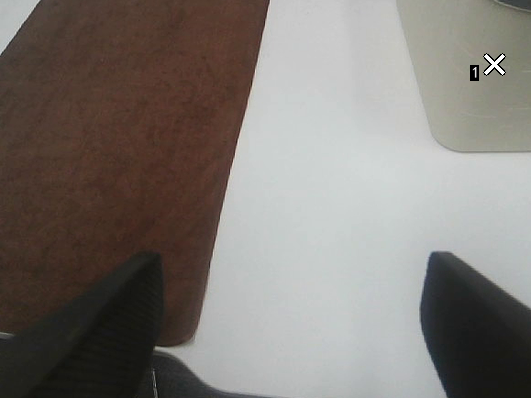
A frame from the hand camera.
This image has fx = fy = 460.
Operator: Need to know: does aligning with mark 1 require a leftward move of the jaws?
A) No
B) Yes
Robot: A) No
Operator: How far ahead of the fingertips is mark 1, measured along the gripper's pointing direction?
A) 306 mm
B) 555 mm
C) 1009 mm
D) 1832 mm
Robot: A) 306 mm
